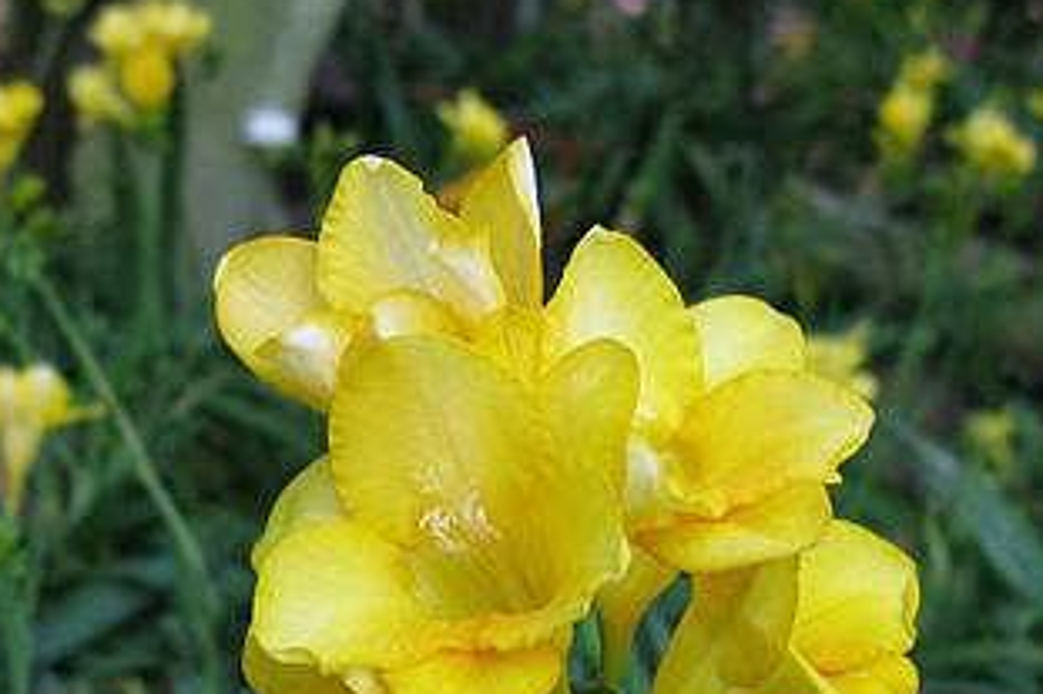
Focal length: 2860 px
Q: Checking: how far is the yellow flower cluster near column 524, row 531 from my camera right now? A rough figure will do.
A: 48cm.
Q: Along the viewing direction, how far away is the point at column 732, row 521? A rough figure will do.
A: 48cm.
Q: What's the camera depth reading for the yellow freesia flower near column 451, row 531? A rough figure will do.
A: 48cm.
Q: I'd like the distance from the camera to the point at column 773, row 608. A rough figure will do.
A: 48cm.
